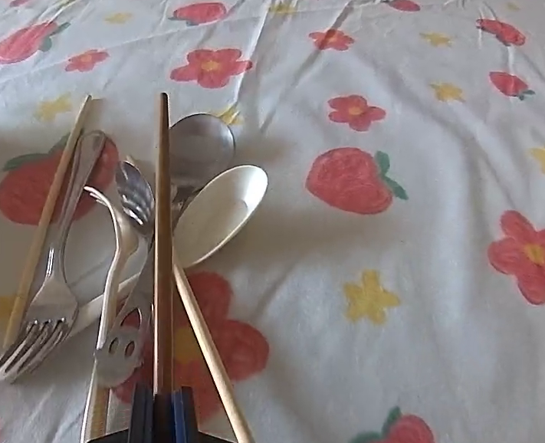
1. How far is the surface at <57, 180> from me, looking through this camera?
About 0.253 m
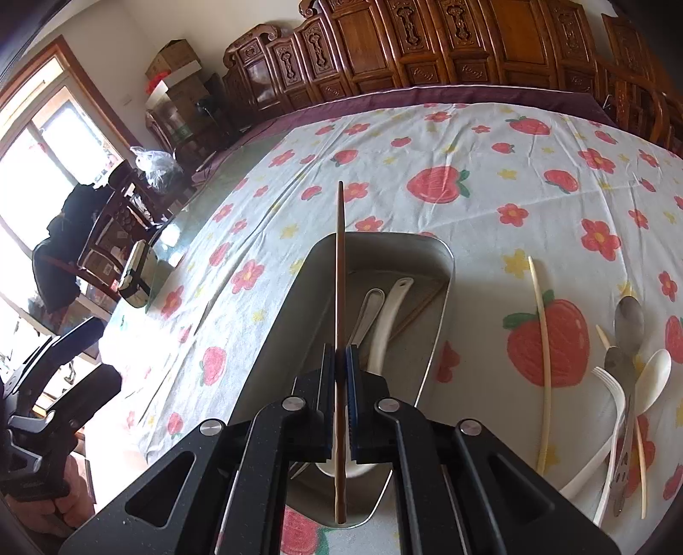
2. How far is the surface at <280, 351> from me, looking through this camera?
About 0.206 m
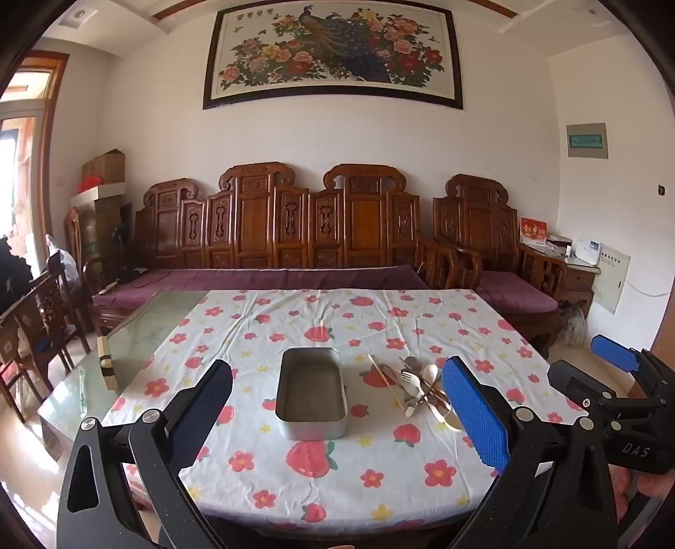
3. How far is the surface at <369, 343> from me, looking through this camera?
About 0.671 m
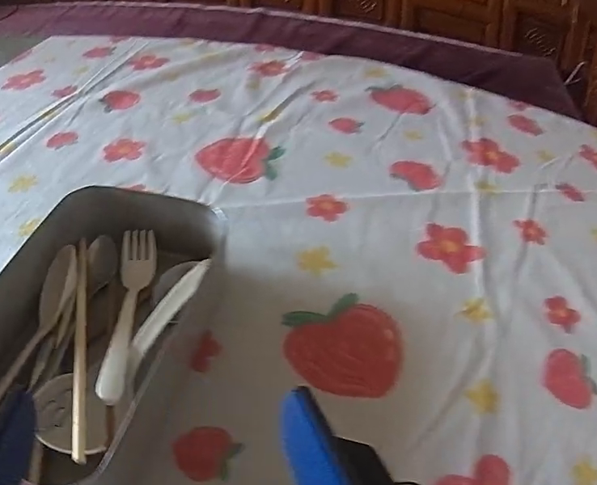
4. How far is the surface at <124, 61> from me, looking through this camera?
About 0.647 m
